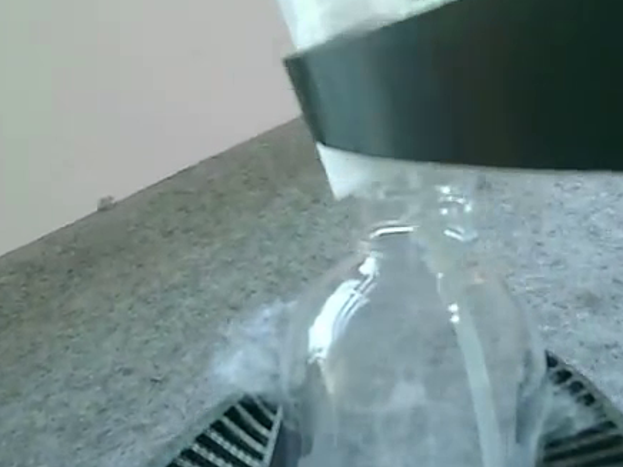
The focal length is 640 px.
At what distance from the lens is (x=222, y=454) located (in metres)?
0.10

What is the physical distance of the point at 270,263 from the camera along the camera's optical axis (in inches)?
15.61

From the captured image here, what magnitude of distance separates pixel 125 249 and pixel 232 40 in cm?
20.4

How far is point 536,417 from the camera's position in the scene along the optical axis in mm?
98

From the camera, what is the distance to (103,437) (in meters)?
0.29

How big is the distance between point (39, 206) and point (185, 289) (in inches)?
6.10

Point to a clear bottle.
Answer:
(405, 400)

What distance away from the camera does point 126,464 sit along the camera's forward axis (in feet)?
0.91

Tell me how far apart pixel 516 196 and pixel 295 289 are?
6.32 inches

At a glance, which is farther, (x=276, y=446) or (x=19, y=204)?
(x=19, y=204)

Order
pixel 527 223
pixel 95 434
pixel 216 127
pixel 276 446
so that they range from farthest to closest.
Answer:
pixel 216 127
pixel 527 223
pixel 95 434
pixel 276 446

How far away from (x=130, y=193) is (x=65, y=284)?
120 millimetres

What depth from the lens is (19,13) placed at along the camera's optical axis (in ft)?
1.44

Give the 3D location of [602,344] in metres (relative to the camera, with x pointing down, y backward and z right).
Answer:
(0.051, -0.286, 0.133)

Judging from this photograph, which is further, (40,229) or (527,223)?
(40,229)

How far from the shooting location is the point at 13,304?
407 mm

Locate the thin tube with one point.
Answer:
[472, 373]

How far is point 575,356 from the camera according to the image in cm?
28.2

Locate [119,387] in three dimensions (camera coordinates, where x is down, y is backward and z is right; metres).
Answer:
(0.077, -0.323, -0.095)
